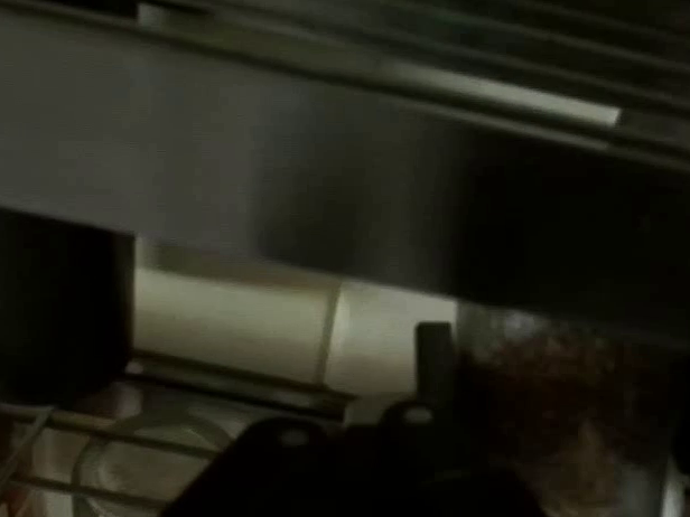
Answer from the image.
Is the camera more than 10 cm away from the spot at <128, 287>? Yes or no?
Yes.

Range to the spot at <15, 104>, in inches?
3.9 in.

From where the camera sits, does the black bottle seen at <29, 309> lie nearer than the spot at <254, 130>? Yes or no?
No.

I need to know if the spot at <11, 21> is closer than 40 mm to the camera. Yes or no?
No.

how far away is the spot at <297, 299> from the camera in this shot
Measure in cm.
21.5 cm.

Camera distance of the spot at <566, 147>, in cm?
9.2 cm.

